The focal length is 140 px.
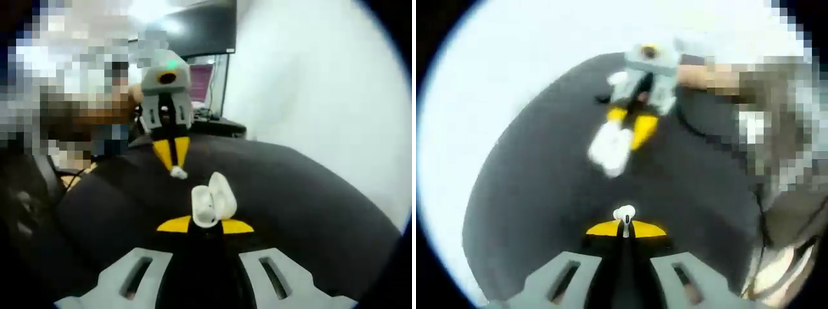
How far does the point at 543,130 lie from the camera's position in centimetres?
26.0

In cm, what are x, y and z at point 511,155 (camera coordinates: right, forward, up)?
(-27.6, 23.9, 0.8)

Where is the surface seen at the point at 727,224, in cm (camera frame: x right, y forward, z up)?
(11.6, 11.1, -7.6)

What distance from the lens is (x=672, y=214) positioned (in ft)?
0.44

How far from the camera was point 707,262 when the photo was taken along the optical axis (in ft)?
0.31

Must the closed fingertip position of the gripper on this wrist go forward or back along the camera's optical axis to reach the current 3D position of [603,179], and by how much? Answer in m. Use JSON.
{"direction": "forward", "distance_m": 0.047}

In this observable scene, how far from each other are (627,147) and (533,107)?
0.39 meters

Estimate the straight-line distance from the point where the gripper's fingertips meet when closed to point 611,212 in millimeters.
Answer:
28

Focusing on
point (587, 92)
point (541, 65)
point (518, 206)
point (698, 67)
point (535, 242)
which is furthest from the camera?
point (541, 65)

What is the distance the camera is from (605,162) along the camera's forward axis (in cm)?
14.6

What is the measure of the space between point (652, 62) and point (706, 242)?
239 mm

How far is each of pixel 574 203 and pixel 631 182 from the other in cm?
7.8

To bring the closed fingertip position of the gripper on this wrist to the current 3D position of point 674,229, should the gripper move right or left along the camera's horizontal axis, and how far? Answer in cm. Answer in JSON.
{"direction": "right", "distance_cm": 5.4}

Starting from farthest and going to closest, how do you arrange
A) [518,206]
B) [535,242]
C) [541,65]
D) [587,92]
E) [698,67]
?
[541,65]
[587,92]
[698,67]
[518,206]
[535,242]

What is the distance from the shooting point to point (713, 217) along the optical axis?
121 millimetres

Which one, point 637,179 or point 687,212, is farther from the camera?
point 637,179

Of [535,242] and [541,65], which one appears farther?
[541,65]

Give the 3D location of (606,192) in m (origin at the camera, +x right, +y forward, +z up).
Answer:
(-0.024, 0.161, -0.041)

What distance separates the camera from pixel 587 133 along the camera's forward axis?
0.23m

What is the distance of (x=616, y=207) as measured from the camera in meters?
0.15

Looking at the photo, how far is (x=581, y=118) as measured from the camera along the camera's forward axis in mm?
253

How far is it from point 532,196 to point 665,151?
21.2 cm

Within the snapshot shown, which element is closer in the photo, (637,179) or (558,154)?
(637,179)

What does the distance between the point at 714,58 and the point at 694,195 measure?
73.4 cm

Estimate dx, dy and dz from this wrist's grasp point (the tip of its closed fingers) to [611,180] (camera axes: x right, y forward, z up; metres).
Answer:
(-0.016, 0.044, 0.023)

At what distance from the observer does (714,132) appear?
186mm

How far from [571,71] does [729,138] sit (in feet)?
2.16
